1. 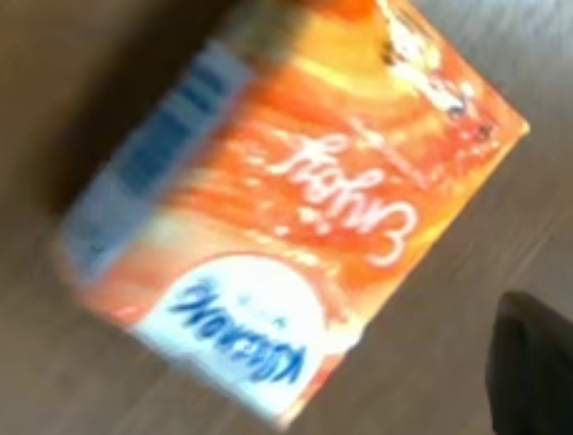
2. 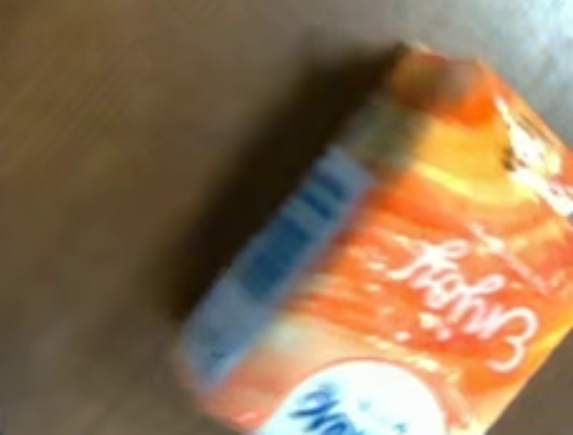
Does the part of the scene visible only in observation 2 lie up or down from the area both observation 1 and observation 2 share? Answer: Up
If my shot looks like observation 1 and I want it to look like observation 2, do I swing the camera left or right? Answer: Left
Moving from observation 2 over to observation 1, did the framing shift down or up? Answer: Down
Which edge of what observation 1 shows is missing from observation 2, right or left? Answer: Right
